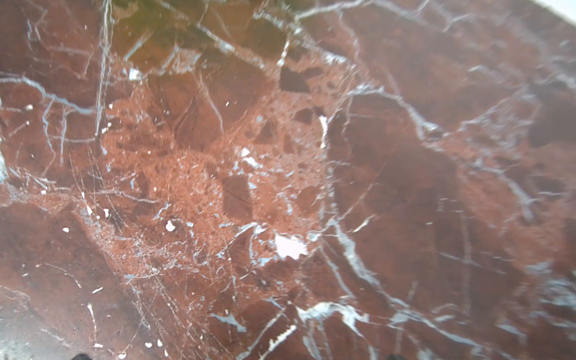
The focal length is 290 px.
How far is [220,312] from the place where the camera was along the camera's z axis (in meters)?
0.163

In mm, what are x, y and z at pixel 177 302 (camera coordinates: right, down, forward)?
(-65, 68, 159)

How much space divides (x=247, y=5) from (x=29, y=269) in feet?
0.872

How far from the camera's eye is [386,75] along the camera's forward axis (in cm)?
27.5

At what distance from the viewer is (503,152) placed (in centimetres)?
26.4

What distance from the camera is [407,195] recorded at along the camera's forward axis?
0.227 meters

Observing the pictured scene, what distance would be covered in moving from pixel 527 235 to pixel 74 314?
301 mm

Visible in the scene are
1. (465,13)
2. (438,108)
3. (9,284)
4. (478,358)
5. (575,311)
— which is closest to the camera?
(9,284)

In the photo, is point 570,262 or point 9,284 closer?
point 9,284

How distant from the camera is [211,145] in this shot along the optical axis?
0.208 metres

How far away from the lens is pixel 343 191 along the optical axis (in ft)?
0.710

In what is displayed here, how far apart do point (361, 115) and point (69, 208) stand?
22.3cm

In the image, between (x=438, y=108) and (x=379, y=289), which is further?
(x=438, y=108)

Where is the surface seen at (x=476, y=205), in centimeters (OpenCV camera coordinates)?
(13.1, 1.8, 23.7)

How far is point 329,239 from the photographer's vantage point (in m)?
0.199

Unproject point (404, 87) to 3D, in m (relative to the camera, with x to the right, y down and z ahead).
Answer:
(0.094, -0.071, 0.273)

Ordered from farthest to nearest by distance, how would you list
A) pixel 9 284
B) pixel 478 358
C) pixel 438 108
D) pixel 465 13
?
pixel 465 13, pixel 438 108, pixel 478 358, pixel 9 284

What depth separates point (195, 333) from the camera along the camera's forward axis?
155 mm

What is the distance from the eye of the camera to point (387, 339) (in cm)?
18.0

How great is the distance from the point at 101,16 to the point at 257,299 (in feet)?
0.837

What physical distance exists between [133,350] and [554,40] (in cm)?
43.9

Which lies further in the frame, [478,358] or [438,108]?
[438,108]

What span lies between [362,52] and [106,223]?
0.248m
